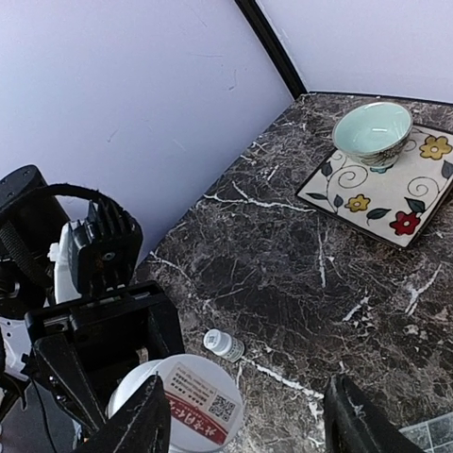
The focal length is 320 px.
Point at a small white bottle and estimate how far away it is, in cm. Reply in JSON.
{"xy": [226, 346], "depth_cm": 36.3}
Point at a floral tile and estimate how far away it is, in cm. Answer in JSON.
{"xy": [390, 203], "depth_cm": 39.6}
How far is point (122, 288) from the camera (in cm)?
21.4
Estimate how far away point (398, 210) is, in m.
0.382
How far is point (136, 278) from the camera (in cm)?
60.9
